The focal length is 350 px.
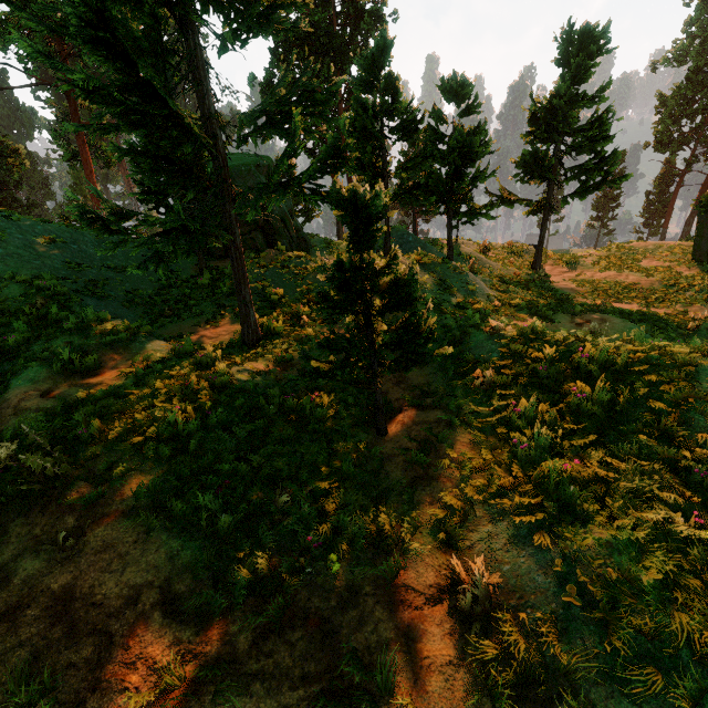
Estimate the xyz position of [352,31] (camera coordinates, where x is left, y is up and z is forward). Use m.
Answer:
(0.12, 23.94, 26.28)

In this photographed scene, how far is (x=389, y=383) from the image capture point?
7145 millimetres

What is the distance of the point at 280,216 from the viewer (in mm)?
15562

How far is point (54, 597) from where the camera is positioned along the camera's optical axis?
10.8 feet

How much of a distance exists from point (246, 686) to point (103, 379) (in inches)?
215

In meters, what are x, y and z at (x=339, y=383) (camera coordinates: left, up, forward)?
(0.31, -0.61, 7.36)

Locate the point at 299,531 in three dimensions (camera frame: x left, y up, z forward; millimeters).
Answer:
(622, -2018, 4023)

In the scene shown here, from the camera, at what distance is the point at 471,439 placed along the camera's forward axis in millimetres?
5070

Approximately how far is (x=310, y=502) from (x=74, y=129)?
359 inches

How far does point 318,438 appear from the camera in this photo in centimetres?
566

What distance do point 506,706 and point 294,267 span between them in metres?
12.8

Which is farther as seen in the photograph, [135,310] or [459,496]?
[135,310]

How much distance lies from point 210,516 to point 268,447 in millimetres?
1348

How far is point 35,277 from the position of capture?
33.1 ft

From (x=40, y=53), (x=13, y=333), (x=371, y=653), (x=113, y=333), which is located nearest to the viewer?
(x=371, y=653)

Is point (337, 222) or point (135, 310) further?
point (337, 222)

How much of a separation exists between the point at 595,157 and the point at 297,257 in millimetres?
17046

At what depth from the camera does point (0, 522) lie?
13.4 feet

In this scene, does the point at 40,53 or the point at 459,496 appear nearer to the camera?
the point at 459,496

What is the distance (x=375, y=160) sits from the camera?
11.7 meters

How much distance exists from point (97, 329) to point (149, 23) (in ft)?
17.9

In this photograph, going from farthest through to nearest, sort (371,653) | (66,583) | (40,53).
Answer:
(40,53), (66,583), (371,653)

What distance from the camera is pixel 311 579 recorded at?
356 centimetres
